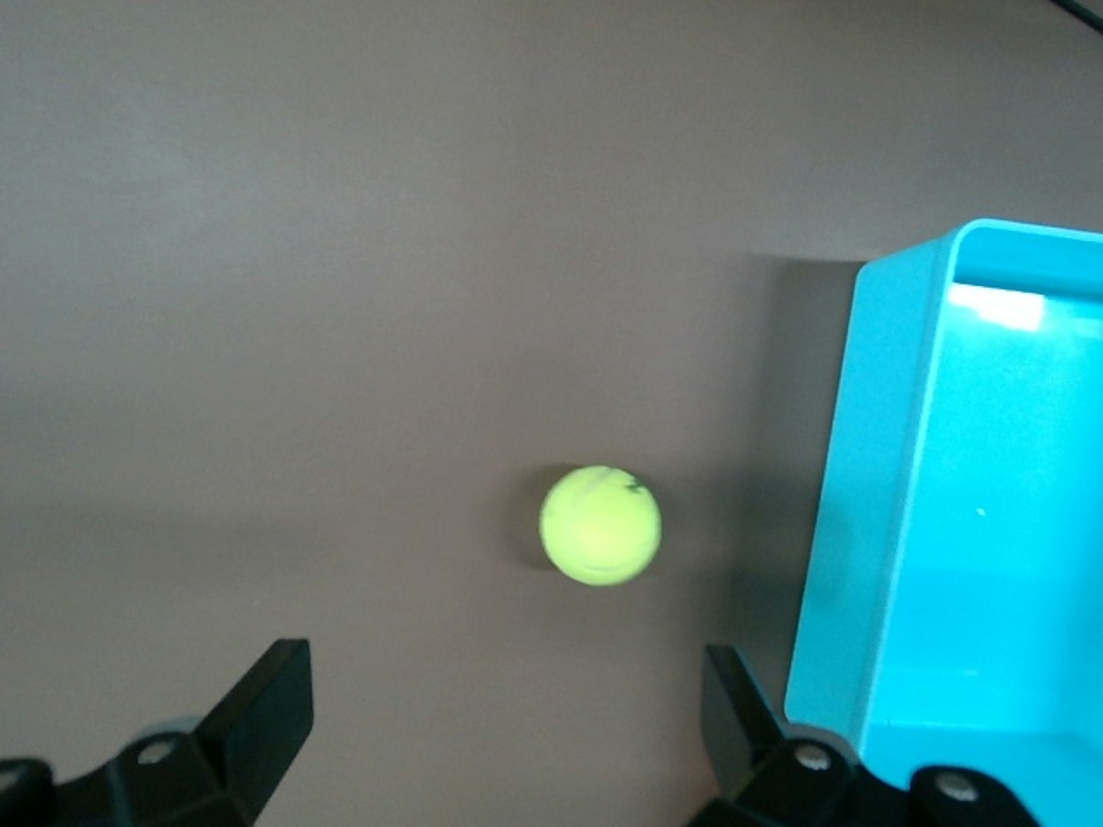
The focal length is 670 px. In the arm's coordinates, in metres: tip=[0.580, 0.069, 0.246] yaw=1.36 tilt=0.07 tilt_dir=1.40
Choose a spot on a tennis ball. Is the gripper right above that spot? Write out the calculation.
Tennis ball: pixel (598, 516)
Spot straight below the gripper: (504, 470)
Error right in the image ≈ 0.049 m
Error up in the image ≈ -0.014 m
Image right, in the arm's axes = (cos(yaw), sin(yaw)) = (cos(1.36), sin(1.36)) = (0.209, 0.978)
Image up, in the arm's axes = (-sin(yaw), cos(yaw)) = (-0.978, 0.209)
Move = error right · image right + error up · image up = 0.049 · (0.209, 0.978) + (-0.014) · (-0.978, 0.209) = (0.024, 0.045) m
New position = tip + move = (0.580, 0.069) + (0.024, 0.045) = (0.604, 0.114) m
Distance to move = √(0.024² + 0.045²) = 0.051 m
Lined up (within 0.02 m)? 0.051 ≥ 0.02, so no
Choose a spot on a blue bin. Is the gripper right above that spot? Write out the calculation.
Blue bin: pixel (952, 629)
Spot straight below the gripper: (504, 470)
Error right in the image ≈ 0.299 m
Error up in the image ≈ -0.120 m
Image right, in the arm's axes = (cos(yaw), sin(yaw)) = (cos(1.36), sin(1.36)) = (0.209, 0.978)
Image up, in the arm's axes = (-sin(yaw), cos(yaw)) = (-0.978, 0.209)
Move = error right · image right + error up · image up = 0.299 · (0.209, 0.978) + (-0.120) · (-0.978, 0.209) = (0.180, 0.267) m
New position = tip + move = (0.580, 0.069) + (0.180, 0.267) = (0.760, 0.336) m
Distance to move = √(0.180² + 0.267²) = 0.322 m
Lined up (within 0.02 m)? 0.322 ≥ 0.02, so no
